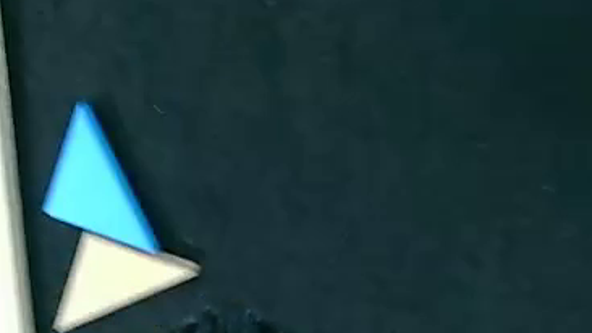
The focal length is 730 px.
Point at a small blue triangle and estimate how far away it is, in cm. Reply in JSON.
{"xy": [91, 198], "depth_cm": 21.7}
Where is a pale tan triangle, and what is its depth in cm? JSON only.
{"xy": [112, 275], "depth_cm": 22.4}
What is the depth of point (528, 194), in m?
0.22
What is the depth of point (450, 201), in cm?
22.5
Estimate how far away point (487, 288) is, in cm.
23.3
